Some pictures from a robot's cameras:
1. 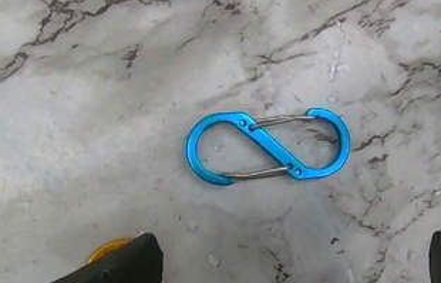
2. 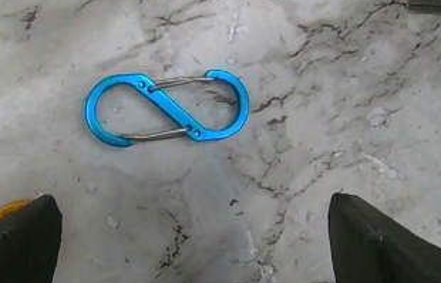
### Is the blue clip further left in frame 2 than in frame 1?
Yes

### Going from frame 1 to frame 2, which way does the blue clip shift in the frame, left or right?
Left

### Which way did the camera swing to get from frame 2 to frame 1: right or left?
Left

